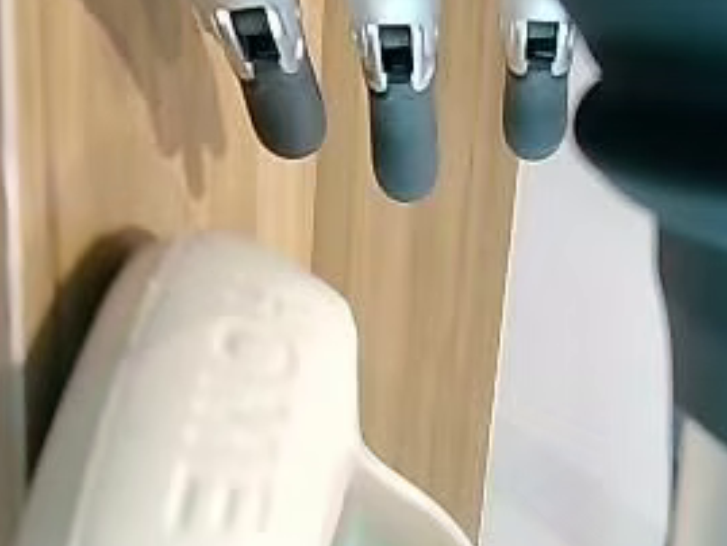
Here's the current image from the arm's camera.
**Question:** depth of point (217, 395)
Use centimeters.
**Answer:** Roughly 11.8 cm.

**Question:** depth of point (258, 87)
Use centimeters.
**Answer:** Roughly 14.6 cm.

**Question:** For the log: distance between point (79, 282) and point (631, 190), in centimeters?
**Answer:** Roughly 9.6 cm.

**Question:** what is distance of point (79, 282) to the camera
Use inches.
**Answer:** Roughly 5.0 in.

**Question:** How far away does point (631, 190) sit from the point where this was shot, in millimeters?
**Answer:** Roughly 54 mm.

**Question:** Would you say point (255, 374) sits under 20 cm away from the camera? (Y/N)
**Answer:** Y.

